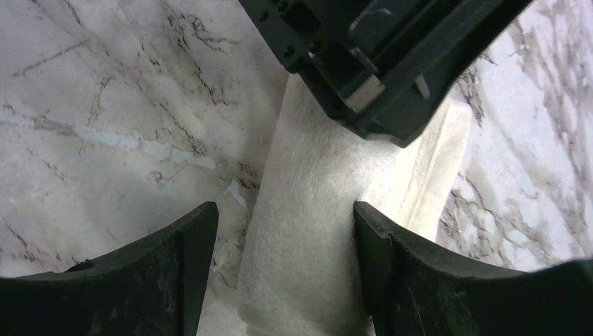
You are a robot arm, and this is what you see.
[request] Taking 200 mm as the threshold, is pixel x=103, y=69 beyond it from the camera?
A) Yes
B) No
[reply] B)
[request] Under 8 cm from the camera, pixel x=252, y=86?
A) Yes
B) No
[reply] B)
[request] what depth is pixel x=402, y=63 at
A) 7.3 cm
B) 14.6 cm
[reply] A)
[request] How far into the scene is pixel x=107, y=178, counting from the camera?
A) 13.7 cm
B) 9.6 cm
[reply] A)
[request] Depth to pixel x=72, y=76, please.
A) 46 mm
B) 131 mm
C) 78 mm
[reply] B)
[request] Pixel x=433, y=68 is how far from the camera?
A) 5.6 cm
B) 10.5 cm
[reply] B)
